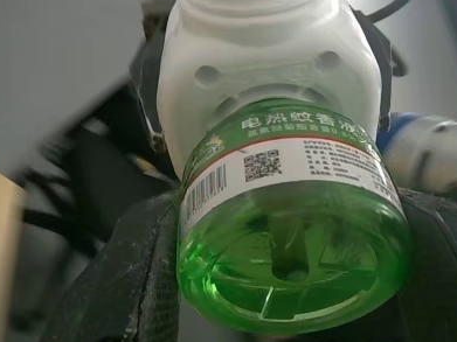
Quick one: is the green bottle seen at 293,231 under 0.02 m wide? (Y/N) N.
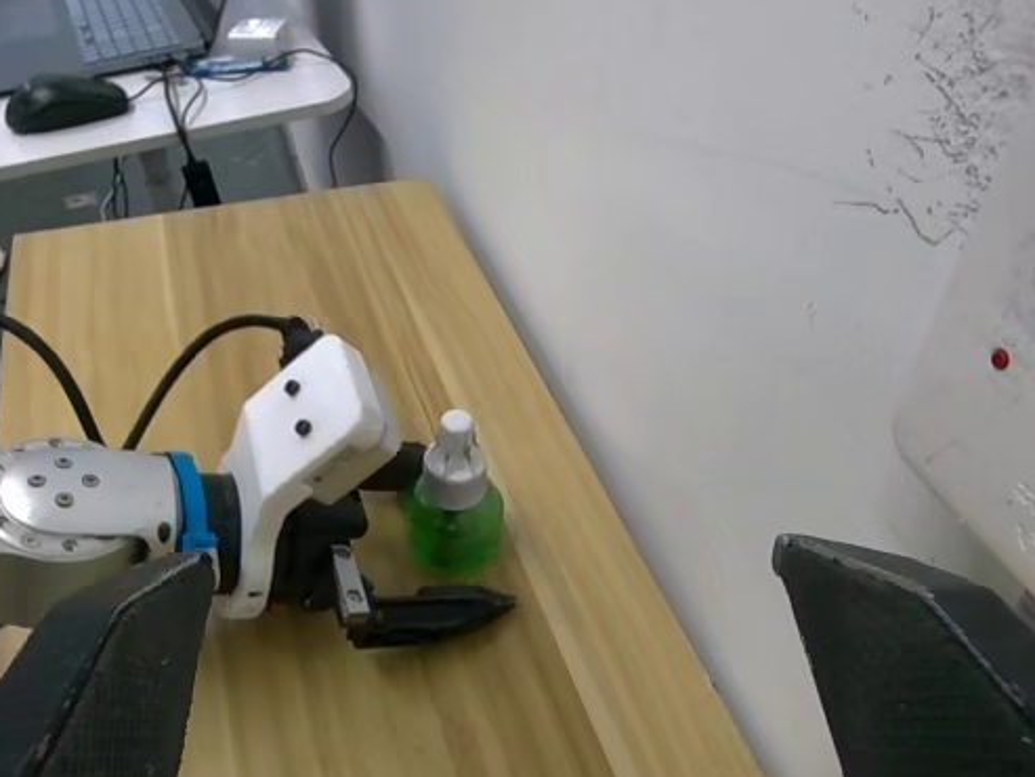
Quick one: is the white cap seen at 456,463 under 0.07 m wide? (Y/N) Y.
